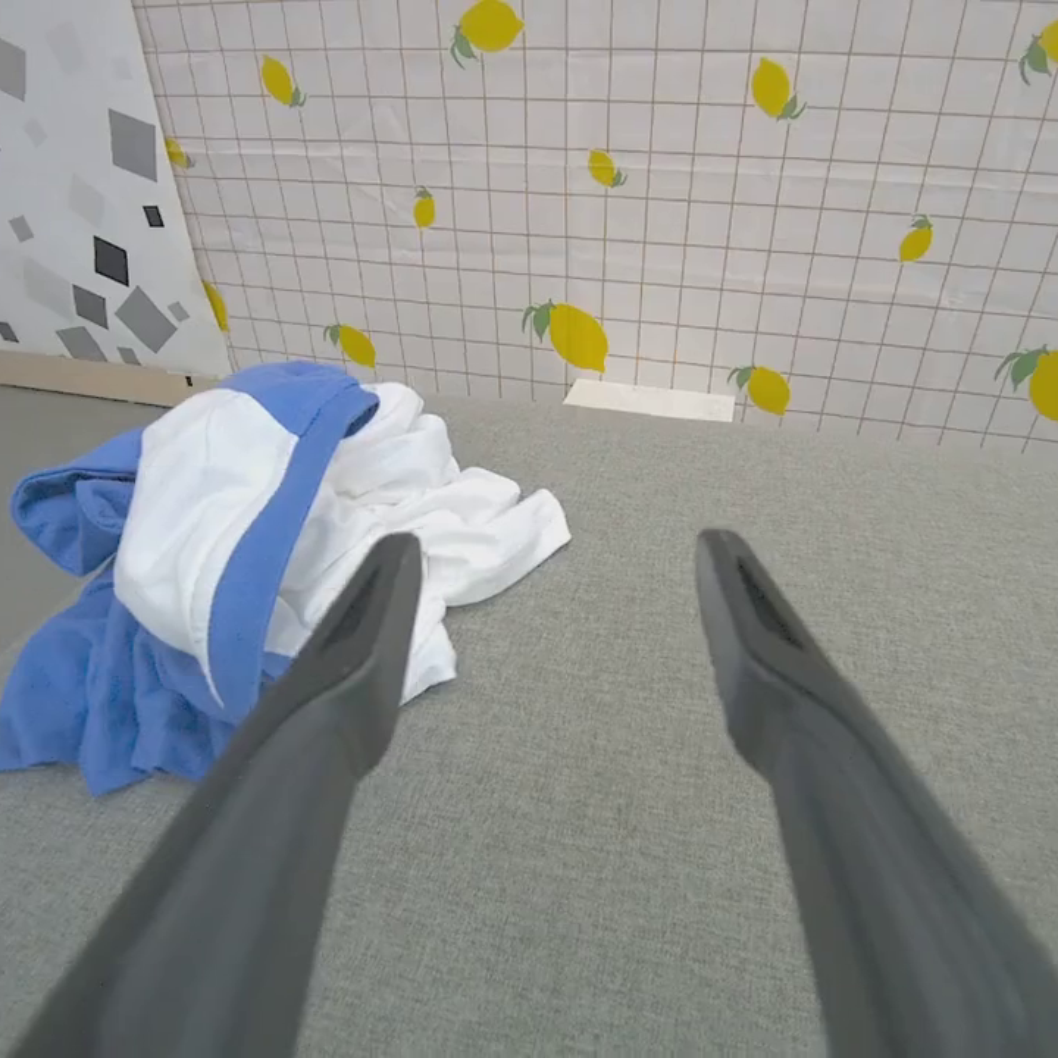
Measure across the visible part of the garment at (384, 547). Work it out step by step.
Real size ≈ 18.5 cm
Edge pixels: (116, 559), (569, 539)
Size in pixels = √((569 - 116)² + (559 - 539)²) = 453 px
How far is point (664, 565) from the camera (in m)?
0.330
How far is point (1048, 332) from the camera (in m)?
0.815
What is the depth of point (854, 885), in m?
0.066
